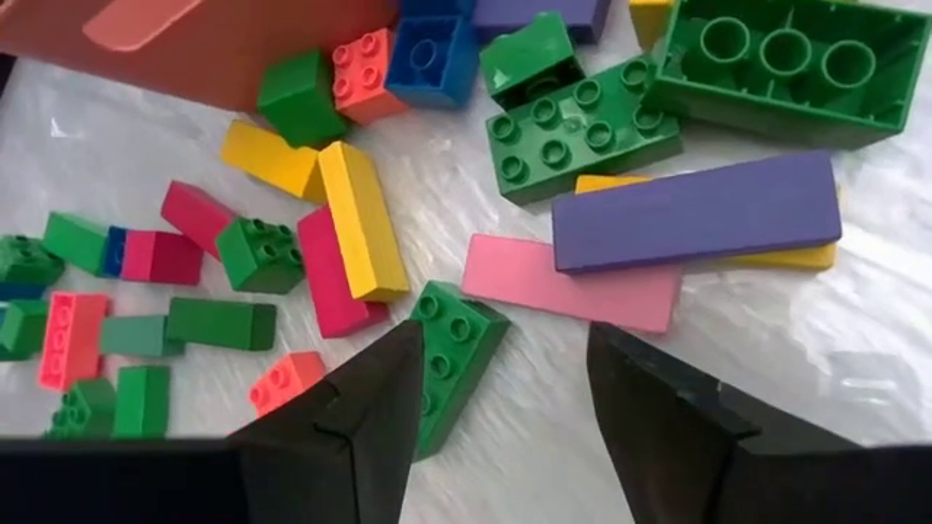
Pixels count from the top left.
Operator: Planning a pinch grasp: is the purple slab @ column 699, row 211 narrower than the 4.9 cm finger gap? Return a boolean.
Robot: true
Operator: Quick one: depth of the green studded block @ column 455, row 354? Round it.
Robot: I'd say 18 cm.
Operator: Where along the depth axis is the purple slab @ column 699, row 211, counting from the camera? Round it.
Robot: The purple slab @ column 699, row 211 sits about 13 cm away.
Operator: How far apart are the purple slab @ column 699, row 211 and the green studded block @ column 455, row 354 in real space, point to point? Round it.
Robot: About 10 cm.
